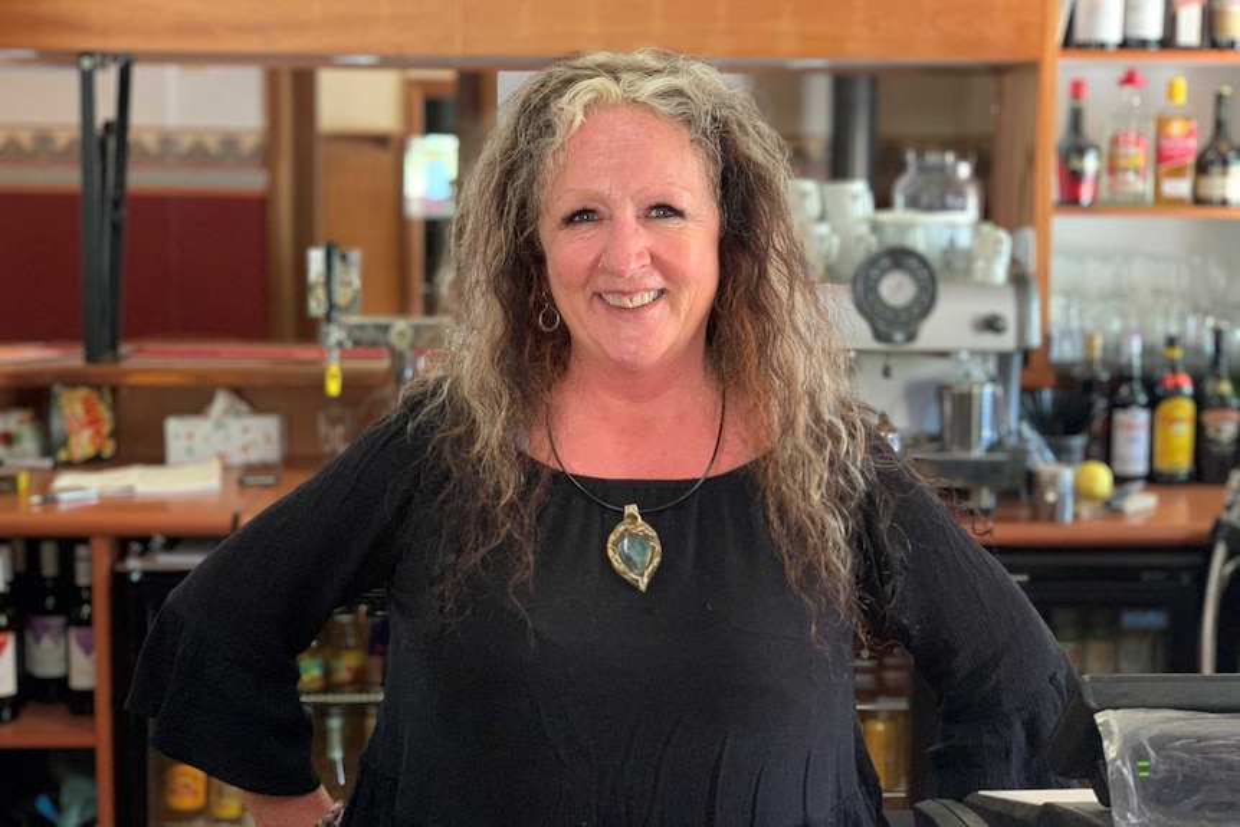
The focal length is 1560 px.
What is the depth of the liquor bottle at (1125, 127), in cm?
372.9
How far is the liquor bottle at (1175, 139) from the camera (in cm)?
371.3
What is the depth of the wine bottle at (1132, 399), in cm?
362.5
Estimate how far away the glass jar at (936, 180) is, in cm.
368.6
